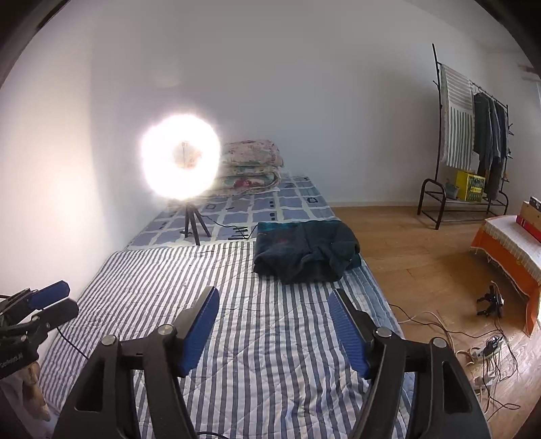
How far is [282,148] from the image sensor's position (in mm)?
1681

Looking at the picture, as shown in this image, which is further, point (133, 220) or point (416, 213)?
point (416, 213)

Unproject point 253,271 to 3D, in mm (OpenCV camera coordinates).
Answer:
(-56, 114, 620)

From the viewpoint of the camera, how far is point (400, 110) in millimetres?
1476

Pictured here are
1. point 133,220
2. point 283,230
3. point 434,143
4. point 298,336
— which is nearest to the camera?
point 298,336

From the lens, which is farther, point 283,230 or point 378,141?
point 378,141

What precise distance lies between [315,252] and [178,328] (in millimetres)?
514

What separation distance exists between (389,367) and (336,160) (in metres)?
1.918

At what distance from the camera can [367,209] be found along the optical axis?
180.6 cm

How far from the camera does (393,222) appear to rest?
1.540m

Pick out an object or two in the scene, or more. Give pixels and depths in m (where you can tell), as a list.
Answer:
- dark blue garment (306, 252): 0.571 m
- orange-draped stand (507, 243)
- tripod (192, 222): 0.783 m
- striped bedcover (169, 280): 0.590 m

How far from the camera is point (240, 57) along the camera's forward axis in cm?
125.7

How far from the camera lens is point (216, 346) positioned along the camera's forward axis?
1.298ft

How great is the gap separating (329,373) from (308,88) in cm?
188.2

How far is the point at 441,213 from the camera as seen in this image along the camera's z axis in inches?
51.30

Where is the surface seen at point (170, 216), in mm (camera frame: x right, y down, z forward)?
(-598, -99, 1108)

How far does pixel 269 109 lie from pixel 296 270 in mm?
1506

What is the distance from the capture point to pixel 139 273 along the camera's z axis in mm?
617
